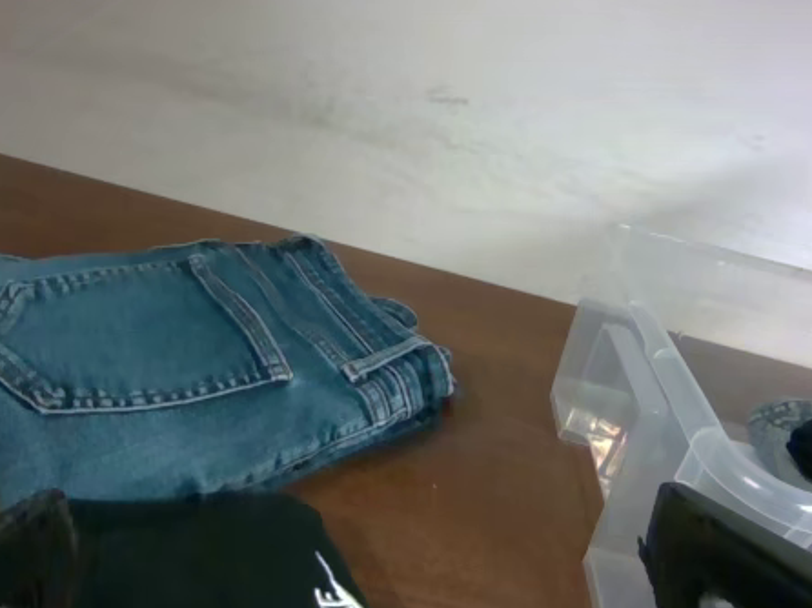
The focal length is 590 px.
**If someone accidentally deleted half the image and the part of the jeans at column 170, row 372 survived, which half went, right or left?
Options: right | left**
right

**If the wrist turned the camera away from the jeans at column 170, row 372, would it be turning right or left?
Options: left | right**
right

